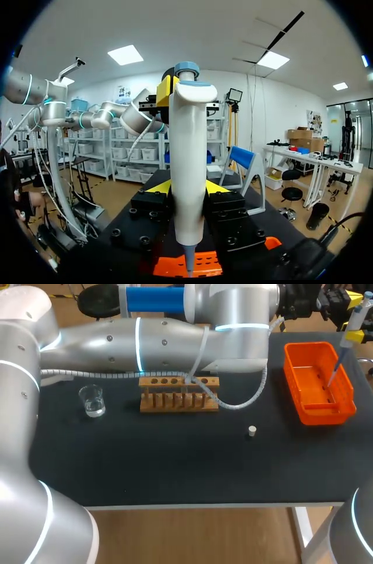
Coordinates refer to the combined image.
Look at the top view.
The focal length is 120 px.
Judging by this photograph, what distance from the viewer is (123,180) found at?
238.4cm

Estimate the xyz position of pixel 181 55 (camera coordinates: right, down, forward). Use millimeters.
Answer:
(-150, -1629, 2078)

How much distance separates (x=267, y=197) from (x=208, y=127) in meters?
1.65

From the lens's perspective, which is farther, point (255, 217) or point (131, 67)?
point (131, 67)

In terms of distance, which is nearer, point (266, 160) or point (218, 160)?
point (218, 160)

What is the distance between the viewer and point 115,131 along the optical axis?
2444 mm

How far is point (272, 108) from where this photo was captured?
2.69 m

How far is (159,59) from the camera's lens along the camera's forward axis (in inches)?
86.70

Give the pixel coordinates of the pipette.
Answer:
[186,146]

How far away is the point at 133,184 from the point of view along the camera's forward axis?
2242 mm

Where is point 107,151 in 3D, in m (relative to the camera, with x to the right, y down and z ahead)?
(-2.005, 0.366, 2.535)

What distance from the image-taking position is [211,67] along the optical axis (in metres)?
2.55

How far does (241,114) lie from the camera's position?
2.69 metres

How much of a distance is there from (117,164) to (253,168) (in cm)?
296.6

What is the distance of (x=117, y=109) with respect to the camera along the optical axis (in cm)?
70.3

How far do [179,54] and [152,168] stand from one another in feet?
7.82

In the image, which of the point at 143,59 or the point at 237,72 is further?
the point at 237,72

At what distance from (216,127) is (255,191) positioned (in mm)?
1592
